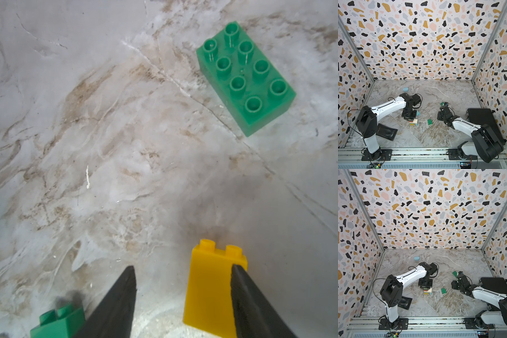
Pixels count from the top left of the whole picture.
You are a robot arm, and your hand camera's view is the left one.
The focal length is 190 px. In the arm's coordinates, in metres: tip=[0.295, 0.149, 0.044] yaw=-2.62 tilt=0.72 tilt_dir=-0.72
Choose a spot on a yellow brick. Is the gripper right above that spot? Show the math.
Yellow brick: pixel (210, 287)
Spot straight below the gripper: (193, 267)
Error right in the picture: about 0.010 m
Error up in the picture: about -0.008 m
Picture right, in the arm's axes = (cos(yaw), sin(yaw)) = (cos(-2.62), sin(-2.62)) = (-0.867, -0.498)
Picture up, in the arm's axes = (-sin(yaw), cos(yaw)) = (0.498, -0.867)
Move = error right * picture right + error up * picture up = 0.010 * (-0.867, -0.498) + (-0.008) * (0.498, -0.867) = (-0.013, 0.002) m
Goal = tip + move = (0.295, 0.149) + (-0.013, 0.002) = (0.282, 0.151) m
Distance to move = sqrt((-0.013)^2 + 0.002^2) = 0.013 m
Lined up (within 0.02 m)? 0.013 < 0.02, so yes
